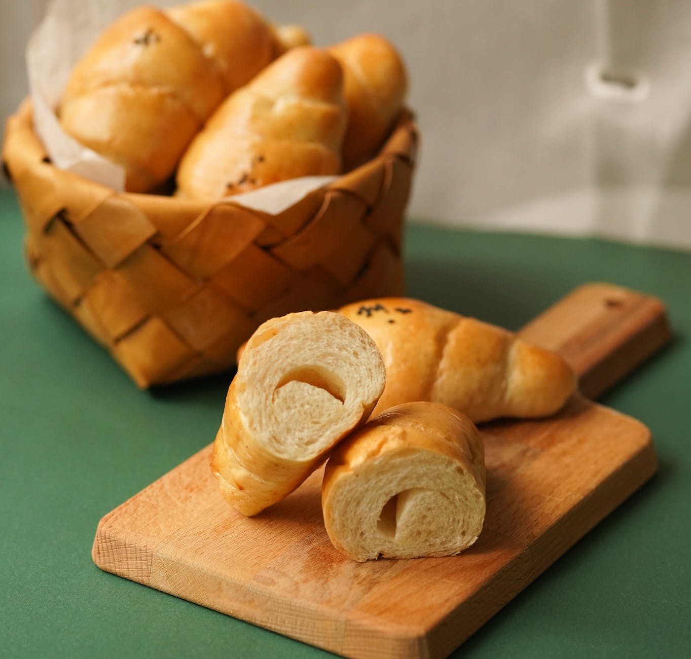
Exceeds 0.03 m in width: the cutting board handle? -> yes
How much length does the sliced bread roll located at [293, 404] have, in metres? -> About 0.077 m, I think.
Which one is closer up, the croissant-shaped bread roll located at [462, 362] or the cutting board handle? -> The croissant-shaped bread roll is closest.
How far does the sliced bread roll located at [293, 404] sit from the cutting board handle located at [601, 332], in metres? -> They're about 0.222 m apart.
